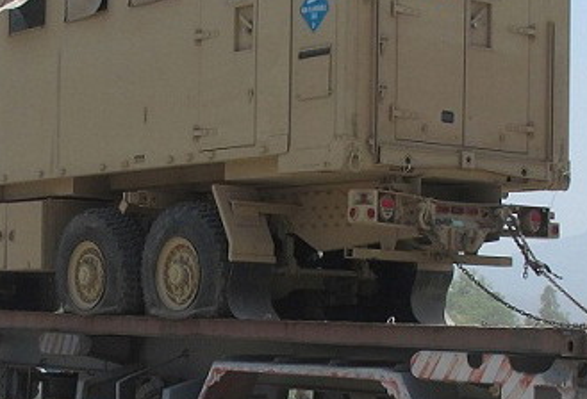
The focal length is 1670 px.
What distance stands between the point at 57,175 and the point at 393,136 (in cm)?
345

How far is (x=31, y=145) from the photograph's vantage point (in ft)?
45.2

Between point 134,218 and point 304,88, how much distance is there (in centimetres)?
238

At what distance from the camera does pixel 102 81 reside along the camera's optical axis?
42.7 feet

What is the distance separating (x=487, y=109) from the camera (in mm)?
11767

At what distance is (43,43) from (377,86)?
383 cm

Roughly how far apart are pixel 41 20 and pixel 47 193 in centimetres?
144

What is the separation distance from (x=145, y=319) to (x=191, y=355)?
669mm

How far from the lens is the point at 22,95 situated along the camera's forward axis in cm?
1399

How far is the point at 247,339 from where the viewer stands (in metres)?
11.7

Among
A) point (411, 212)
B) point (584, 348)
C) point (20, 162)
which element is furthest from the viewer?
point (20, 162)

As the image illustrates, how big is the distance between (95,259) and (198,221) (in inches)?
52.9

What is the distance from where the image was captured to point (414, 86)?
11287 millimetres

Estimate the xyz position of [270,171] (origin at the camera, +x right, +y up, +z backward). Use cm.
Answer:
(-16, 19, -1153)

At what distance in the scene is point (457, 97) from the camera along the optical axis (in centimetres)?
1158

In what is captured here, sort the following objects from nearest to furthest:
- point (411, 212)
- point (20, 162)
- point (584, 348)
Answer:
point (584, 348)
point (411, 212)
point (20, 162)

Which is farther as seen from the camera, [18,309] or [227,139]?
[18,309]

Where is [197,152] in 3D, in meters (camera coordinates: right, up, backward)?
(-0.69, 0.34, -12.00)

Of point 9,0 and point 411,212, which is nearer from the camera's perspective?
point 411,212

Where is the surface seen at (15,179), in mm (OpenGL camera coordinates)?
(-2332, 171, -13913)

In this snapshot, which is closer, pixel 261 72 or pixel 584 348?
pixel 584 348

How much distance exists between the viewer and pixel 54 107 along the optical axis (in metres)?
13.6

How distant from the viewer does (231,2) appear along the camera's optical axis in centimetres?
1184
